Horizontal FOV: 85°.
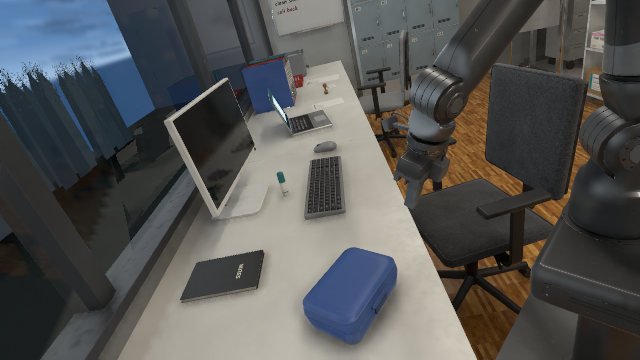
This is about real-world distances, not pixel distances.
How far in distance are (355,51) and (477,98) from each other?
5.434ft

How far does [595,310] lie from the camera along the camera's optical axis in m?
0.62

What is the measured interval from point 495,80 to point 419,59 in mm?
3081

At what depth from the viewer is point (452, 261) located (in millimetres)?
1238

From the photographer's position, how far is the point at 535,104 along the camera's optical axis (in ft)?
4.04

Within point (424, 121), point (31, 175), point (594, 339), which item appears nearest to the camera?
point (424, 121)

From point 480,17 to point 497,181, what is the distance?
217.4cm

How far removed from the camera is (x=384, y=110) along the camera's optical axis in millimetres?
2950

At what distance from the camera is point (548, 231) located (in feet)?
4.14

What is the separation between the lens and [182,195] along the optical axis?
1368 mm

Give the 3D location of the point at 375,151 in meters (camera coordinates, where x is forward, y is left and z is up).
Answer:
(1.499, -0.237, 0.122)

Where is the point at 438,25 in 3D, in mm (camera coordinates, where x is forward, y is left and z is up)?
(4095, -1381, 1801)

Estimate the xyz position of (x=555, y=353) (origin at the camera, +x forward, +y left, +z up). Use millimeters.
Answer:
(1031, -691, -509)

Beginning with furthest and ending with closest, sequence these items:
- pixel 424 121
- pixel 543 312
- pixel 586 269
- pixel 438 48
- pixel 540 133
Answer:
pixel 438 48 → pixel 540 133 → pixel 543 312 → pixel 586 269 → pixel 424 121

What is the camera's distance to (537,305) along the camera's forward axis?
3.876 ft

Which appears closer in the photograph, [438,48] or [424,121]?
[424,121]

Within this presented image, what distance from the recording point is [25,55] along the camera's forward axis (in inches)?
698.23

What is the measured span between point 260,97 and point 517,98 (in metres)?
1.65

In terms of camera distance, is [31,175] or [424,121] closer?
[424,121]

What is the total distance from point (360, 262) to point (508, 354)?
0.64 m

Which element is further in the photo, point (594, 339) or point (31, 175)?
point (594, 339)

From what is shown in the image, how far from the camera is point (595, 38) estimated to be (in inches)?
114.46

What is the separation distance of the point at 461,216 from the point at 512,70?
0.59 meters
